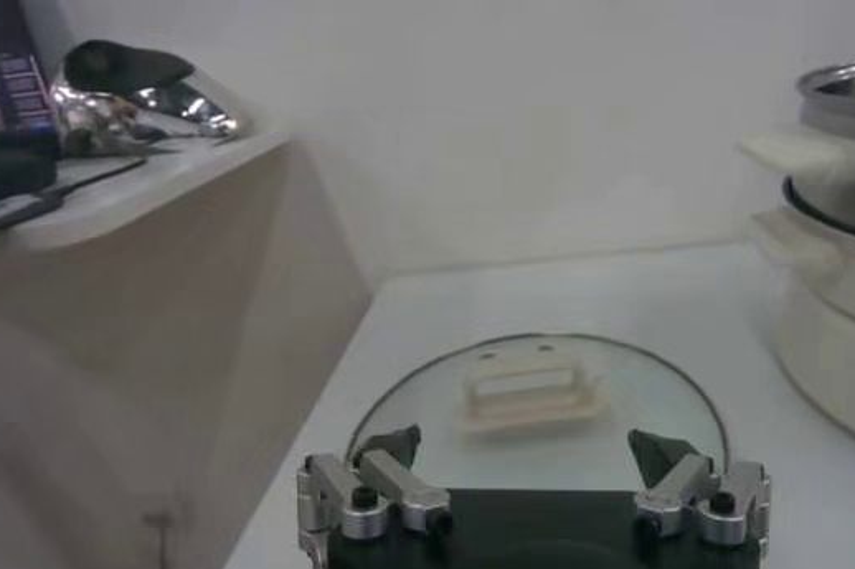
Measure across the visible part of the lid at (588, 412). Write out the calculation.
Physical size: about 27.7 cm
Endpoints: (368, 412), (715, 412)
Size in pixels = 715 - 368 = 347 px
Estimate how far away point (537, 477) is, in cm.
37.4
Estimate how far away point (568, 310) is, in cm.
56.7
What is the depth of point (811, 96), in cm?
33.3
